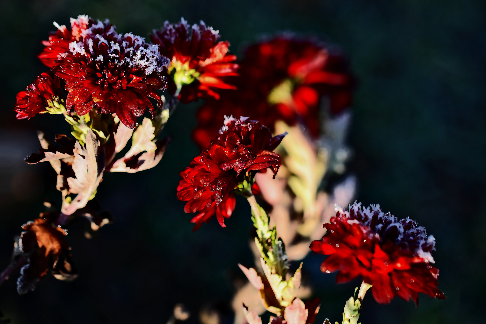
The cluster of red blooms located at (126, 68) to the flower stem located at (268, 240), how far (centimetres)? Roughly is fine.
About 8 cm.

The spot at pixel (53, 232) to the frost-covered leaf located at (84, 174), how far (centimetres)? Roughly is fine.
About 3 cm.

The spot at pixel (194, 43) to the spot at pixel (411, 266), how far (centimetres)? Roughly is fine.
About 11 cm.

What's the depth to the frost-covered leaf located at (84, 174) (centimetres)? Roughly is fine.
About 17 cm.

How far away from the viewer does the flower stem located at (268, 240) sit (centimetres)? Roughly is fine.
About 18 cm.

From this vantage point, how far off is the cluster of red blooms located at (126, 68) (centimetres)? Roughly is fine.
About 16 cm.

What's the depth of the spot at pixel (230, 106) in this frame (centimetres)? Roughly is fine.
About 24 cm.

